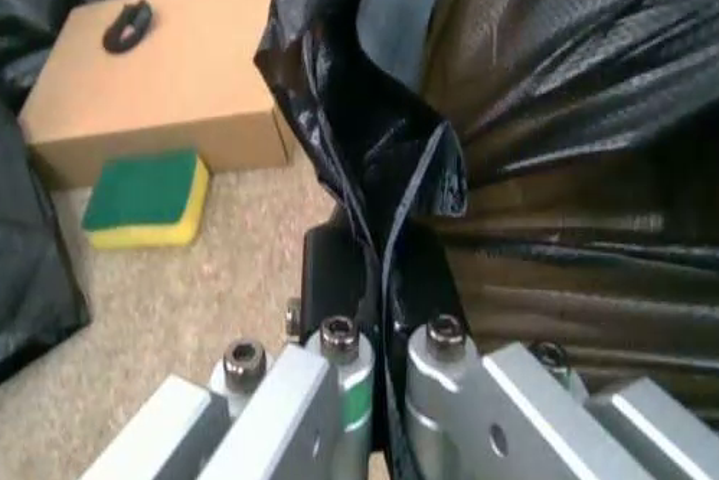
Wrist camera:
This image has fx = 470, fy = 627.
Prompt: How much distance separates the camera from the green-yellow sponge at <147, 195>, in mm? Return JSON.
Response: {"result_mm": 433}

